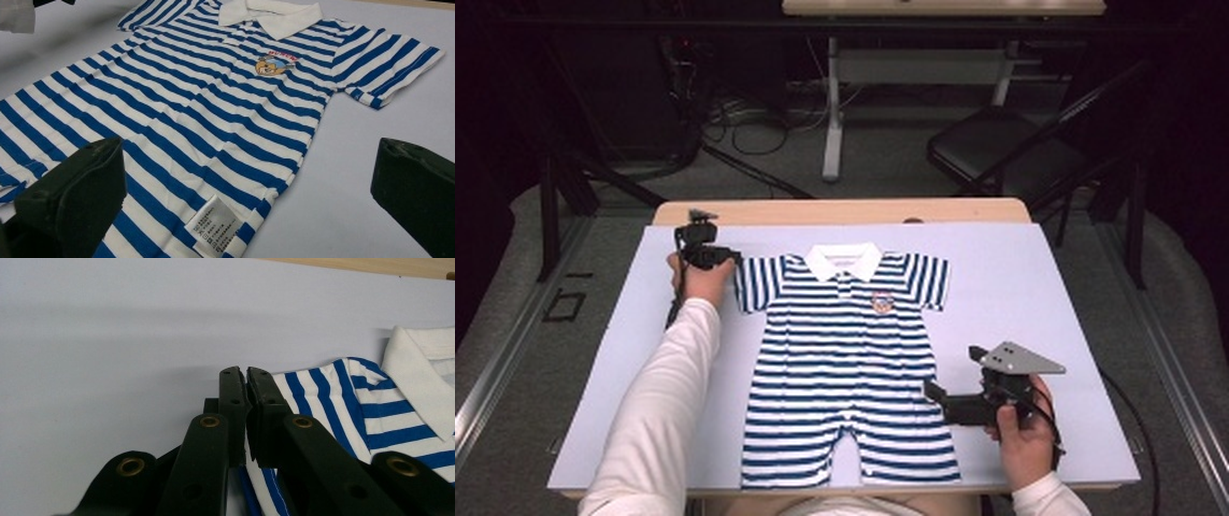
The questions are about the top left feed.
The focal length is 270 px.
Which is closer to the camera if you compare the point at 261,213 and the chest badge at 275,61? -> the point at 261,213
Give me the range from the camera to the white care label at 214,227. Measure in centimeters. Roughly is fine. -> around 14 centimeters
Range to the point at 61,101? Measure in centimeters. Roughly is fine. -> around 26 centimeters
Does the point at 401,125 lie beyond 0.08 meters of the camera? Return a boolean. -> true
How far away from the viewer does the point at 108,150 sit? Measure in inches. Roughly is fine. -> around 3 inches
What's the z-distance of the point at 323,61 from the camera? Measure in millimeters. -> around 267 millimeters
